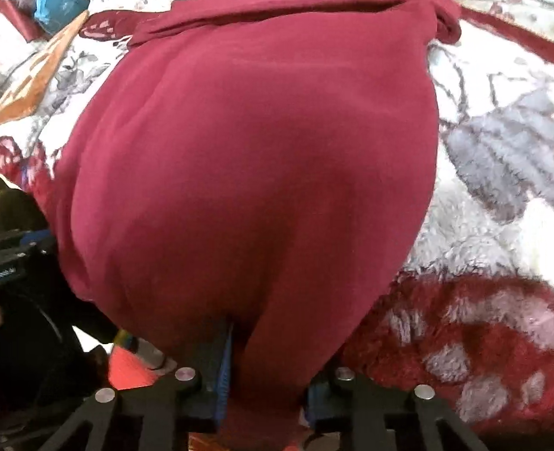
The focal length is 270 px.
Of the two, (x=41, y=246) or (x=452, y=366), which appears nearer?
(x=452, y=366)

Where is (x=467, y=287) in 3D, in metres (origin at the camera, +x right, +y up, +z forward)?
(0.082, -0.023, 0.090)

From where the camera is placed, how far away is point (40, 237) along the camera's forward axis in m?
0.189

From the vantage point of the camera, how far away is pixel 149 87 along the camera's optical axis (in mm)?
182

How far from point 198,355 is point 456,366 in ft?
0.344

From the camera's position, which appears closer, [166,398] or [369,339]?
[166,398]

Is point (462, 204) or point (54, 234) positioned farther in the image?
point (54, 234)

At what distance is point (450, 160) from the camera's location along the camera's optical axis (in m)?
0.109

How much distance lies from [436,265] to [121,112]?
237 mm

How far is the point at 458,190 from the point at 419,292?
51 mm

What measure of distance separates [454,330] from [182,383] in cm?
10.6

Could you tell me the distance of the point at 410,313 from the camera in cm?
9.8

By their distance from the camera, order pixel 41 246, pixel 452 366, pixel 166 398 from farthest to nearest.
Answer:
pixel 41 246 > pixel 452 366 > pixel 166 398

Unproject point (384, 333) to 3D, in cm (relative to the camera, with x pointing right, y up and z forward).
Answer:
(4.6, -4.3, 9.8)

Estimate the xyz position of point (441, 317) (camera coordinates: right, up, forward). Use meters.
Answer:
(0.070, -0.036, 0.092)

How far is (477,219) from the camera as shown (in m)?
0.096

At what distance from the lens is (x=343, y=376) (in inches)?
2.85

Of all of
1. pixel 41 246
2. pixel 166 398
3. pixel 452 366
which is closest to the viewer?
pixel 166 398

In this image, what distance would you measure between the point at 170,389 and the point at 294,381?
0.043 meters

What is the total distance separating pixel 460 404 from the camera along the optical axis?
0.075 metres

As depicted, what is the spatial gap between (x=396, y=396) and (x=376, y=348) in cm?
3.6

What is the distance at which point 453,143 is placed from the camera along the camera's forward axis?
112 mm

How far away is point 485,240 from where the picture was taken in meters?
0.092
